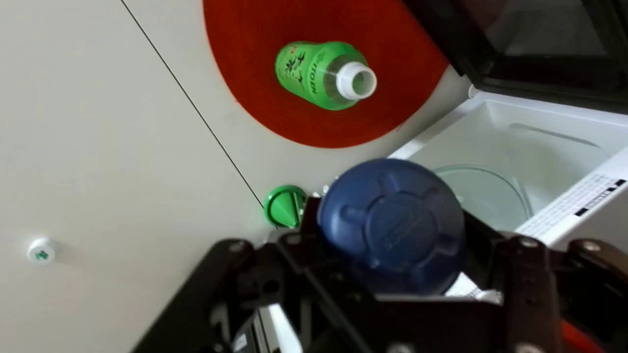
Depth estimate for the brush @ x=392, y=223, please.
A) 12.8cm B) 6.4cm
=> A) 12.8cm
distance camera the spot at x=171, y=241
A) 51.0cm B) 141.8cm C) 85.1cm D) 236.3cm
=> A) 51.0cm
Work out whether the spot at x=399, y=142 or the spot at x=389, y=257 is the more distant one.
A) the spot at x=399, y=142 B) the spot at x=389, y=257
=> A) the spot at x=399, y=142
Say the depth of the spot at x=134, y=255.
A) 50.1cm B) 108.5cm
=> A) 50.1cm
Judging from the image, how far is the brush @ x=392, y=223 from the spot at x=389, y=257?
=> 1.2cm
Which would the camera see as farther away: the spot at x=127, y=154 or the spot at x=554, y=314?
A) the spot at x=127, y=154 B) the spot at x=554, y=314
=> A) the spot at x=127, y=154
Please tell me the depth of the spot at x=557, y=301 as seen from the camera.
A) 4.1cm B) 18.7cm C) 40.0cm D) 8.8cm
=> D) 8.8cm
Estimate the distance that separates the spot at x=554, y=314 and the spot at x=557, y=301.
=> 0.7cm
